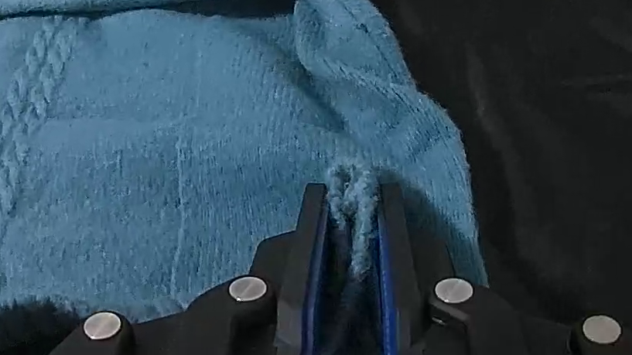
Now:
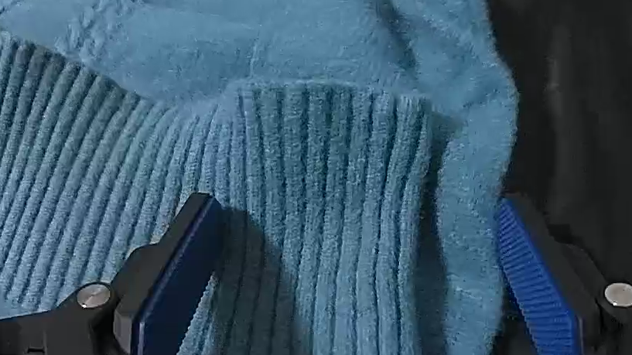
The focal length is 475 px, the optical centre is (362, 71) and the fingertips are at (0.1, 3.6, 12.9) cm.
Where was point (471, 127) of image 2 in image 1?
[425, 175]
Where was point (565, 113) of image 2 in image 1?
[500, 133]
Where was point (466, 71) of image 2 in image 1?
[402, 121]
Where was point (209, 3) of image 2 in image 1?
[115, 105]
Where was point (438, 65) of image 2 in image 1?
[369, 120]
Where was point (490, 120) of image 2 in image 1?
[440, 163]
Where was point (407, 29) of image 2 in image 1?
[324, 89]
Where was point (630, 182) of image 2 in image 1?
[578, 185]
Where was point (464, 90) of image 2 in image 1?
[405, 140]
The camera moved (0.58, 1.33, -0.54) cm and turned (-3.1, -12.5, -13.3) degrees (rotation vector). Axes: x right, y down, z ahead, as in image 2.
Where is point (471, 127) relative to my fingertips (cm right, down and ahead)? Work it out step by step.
In image 1: (425, 175)
Lens distortion: small
With the camera's turn undone = (425, 175) rotated by (3.1, 12.5, 13.3) degrees = (509, 177)
Parallax in y = 177 - 127 = 50 px
Pixels from centre = 177 - 71 = 106 px
Depth = (focal length * move down - pixels from centre * move ahead) / parallax = (475 * 1.33 - 106 * (-0.54)) / 50 = (631.75 - (-57.24)) / 50 = 688.99 / 50 = 13.8 cm
Right of the camera = (x - centre x) * depth / focal length = (471 - 362) * 13.8 / 475 = 3.2 cm
Down from the camera = (y - centre y) * depth / focal length = (127 - 71) * 13.8 / 475 = 1.6 cm
Offset = (right, down, depth) - fingertips = (3.2, 1.6, 13.8) - (0.1, 3.6, 12.9) = (3.1, -2.0, 0.9) cm
Between the fingers? maybe
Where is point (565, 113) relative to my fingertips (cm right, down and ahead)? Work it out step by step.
In image 1: (500, 133)
Lens distortion: large, but it has little effect on this depth
With the camera's turn undone = (500, 133) rotated by (3.1, 12.5, 13.3) degrees = (602, 157)
Parallax in y = 157 - 113 = 44 px
Pixels from centre = 157 - 71 = 86 px
Depth = (focal length * move down - pixels from centre * move ahead) / parallax = (475 * 1.33 - 86 * (-0.54)) / 44 = (631.75 - (-46.44)) / 44 = 678.19 / 44 = 15.4 cm
Right of the camera: about 7.1 cm
Down from the camera: about 1.5 cm
Offset = (right, down, depth) - fingertips = (7.1, 1.5, 15.4) - (0.1, 3.6, 12.9) = (7.0, -2.1, 2.5) cm
Between the fingers? no
